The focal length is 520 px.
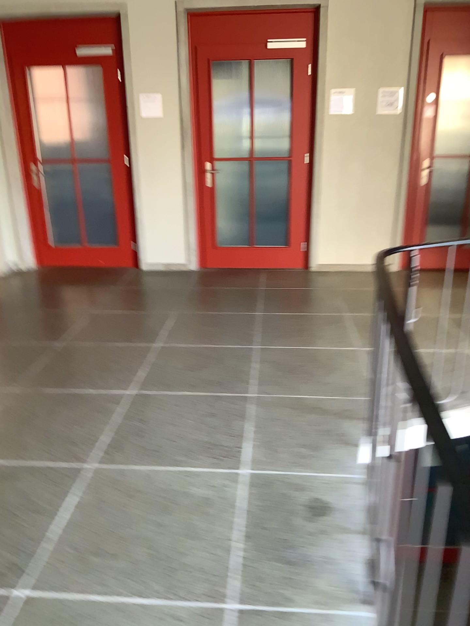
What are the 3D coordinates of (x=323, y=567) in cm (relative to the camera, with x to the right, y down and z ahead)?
(30, 87, 177)

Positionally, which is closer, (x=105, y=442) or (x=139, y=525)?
(x=139, y=525)

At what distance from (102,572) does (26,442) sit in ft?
3.17

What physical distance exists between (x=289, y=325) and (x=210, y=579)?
7.69 feet

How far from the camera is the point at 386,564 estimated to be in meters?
1.47

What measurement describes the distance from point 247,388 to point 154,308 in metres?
1.60

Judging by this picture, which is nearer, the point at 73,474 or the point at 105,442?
the point at 73,474

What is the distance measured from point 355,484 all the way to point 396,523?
2.89ft

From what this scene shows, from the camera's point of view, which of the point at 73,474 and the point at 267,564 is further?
the point at 73,474

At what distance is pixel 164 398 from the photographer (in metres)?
2.89

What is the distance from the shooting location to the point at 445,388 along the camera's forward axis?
2906mm

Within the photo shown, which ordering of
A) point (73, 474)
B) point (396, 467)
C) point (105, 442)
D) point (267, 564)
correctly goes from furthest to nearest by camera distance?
point (105, 442) > point (73, 474) > point (267, 564) > point (396, 467)

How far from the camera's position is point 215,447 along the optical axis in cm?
244

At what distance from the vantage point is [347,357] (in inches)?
132

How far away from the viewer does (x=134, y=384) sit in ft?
10.0

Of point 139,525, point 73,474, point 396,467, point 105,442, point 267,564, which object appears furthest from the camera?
point 105,442

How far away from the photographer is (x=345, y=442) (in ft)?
8.07

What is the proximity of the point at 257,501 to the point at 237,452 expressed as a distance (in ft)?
1.13

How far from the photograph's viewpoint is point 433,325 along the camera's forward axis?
3.85 metres

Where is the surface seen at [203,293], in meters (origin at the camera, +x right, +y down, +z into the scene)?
(-0.29, -0.16, 4.69)

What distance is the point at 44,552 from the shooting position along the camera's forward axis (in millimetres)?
1855

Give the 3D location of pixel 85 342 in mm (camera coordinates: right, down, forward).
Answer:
(-1060, 220, 3686)

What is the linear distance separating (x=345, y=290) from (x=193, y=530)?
3.10 meters
